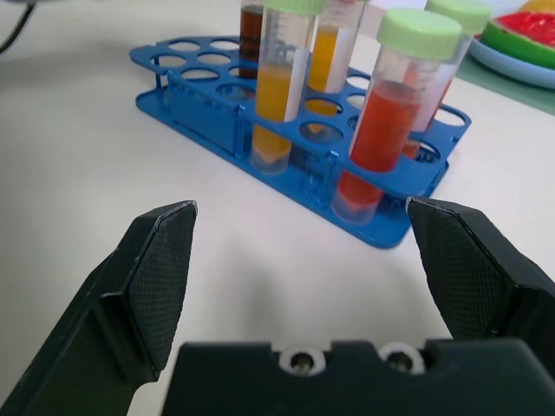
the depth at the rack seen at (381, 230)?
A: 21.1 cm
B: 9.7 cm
A
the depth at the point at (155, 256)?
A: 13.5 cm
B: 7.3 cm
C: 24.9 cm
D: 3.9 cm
B
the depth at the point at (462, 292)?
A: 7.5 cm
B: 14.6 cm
A
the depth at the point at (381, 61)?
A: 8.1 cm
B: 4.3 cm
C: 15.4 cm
C
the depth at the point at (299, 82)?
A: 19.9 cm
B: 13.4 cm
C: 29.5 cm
A
